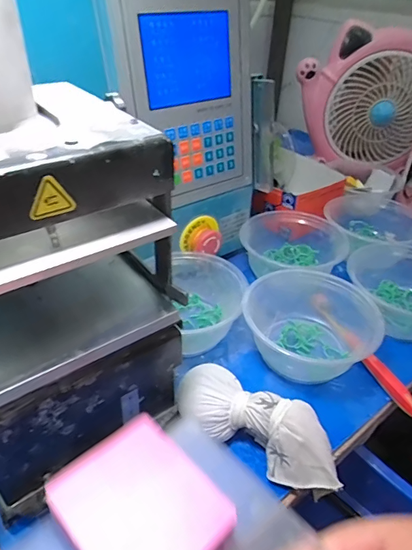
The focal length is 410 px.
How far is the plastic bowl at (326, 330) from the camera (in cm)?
43.5
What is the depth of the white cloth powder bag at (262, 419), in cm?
35.2
